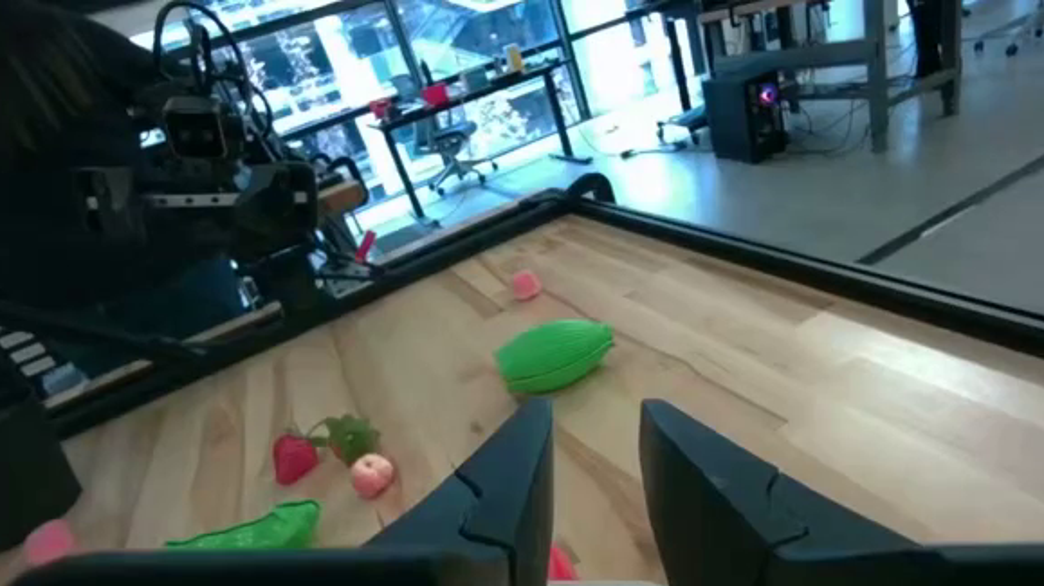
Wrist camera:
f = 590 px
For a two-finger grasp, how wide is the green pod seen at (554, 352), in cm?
4.8 centimeters
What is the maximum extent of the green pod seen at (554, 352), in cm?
8.5 centimeters
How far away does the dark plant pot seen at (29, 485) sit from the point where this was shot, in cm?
47.1 centimeters
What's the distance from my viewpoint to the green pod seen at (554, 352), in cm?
42.9 centimeters
